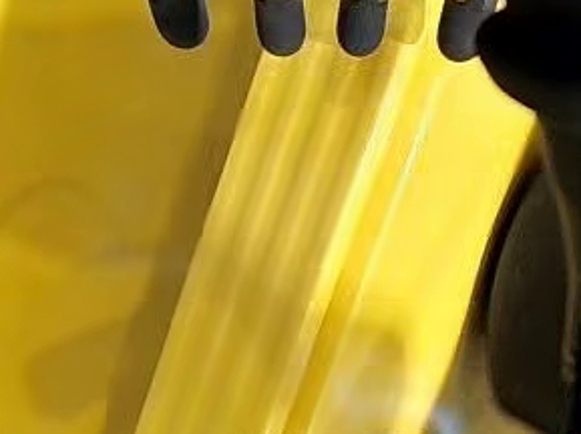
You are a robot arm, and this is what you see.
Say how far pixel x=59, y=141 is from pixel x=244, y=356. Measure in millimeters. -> ~496 millimeters
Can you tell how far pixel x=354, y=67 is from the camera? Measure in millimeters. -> ~157 millimeters
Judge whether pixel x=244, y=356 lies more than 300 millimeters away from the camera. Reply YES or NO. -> NO
